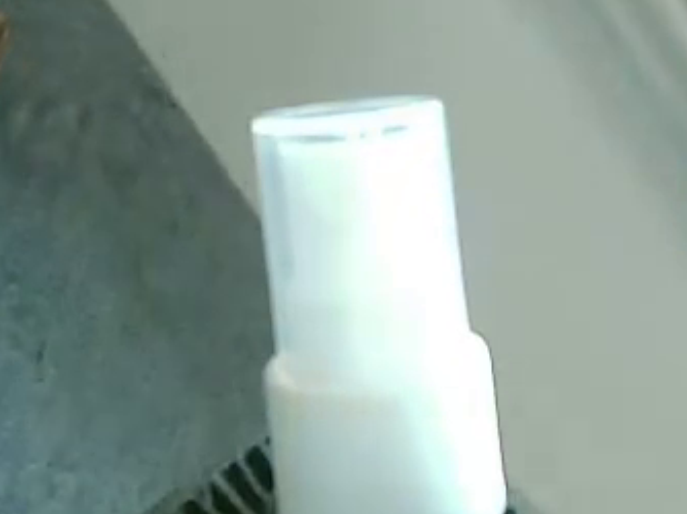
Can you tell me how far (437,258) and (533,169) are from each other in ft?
1.117

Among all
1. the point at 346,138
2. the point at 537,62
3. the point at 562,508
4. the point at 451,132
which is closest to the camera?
the point at 346,138

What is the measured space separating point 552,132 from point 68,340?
0.768ft

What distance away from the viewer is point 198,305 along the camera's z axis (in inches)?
18.66

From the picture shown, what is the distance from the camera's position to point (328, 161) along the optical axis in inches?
3.40

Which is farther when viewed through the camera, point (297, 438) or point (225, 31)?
point (225, 31)

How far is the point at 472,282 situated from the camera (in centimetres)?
46.6

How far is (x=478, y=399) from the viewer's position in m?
0.094

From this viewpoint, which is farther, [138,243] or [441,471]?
[138,243]

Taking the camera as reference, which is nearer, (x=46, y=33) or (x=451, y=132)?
(x=451, y=132)

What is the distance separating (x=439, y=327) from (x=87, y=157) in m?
0.410

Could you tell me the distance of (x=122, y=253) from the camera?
460mm

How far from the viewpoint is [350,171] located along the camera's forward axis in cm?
8.7

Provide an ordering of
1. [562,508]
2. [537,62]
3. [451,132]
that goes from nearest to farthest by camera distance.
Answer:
[537,62] < [451,132] < [562,508]

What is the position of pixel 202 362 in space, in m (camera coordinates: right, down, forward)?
(-0.069, 0.052, 0.460)

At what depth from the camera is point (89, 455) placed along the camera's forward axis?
40.6 centimetres

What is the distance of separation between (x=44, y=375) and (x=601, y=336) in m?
0.252

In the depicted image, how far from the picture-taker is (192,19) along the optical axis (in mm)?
503

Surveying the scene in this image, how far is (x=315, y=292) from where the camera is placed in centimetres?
9.0

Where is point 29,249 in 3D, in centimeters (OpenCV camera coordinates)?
(-14.1, -0.3, 43.2)

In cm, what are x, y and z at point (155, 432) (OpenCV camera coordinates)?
(-8.5, 8.0, 42.9)

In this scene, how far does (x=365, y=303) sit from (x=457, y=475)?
20 mm
